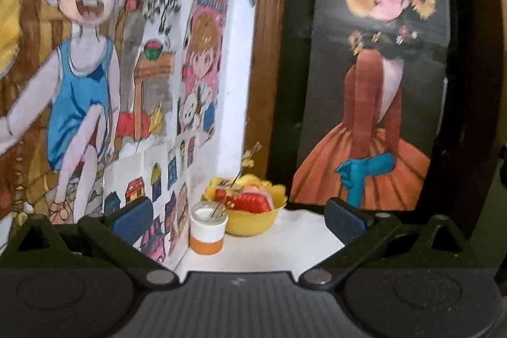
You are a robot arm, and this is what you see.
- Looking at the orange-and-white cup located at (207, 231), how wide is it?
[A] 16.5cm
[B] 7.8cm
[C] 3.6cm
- B
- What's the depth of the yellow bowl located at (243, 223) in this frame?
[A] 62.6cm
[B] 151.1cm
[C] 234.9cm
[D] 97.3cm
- A
